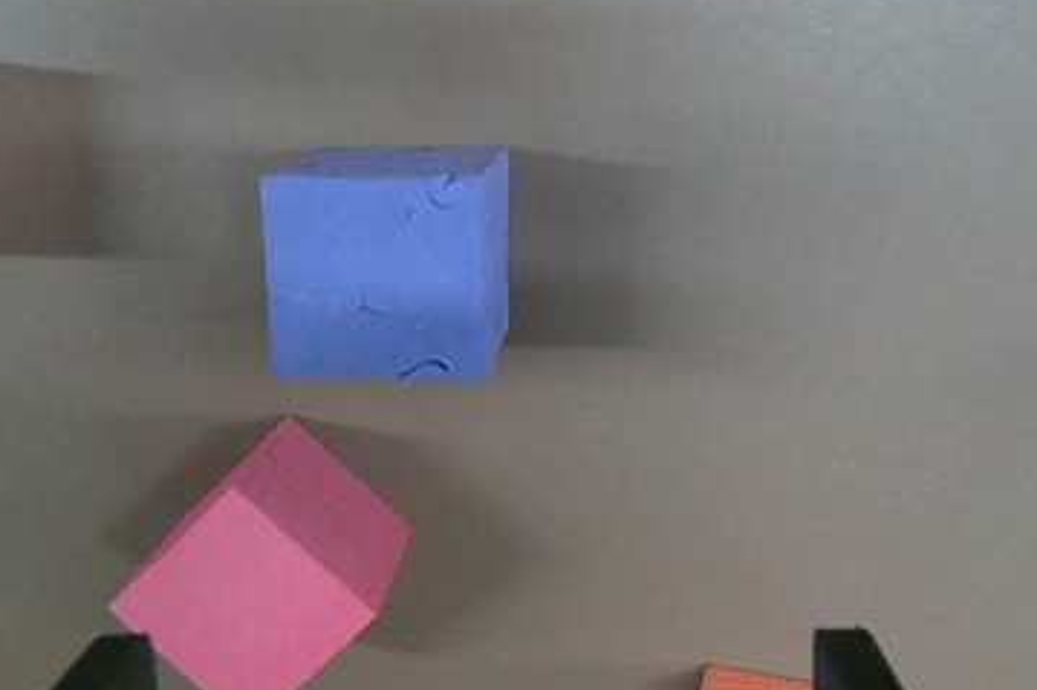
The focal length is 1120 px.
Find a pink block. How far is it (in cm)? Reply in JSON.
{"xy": [275, 570], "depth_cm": 33.2}
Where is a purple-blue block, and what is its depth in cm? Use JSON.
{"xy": [385, 238], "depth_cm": 30.8}
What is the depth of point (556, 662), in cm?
40.0
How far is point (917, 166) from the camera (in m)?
0.355
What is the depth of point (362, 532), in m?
0.364
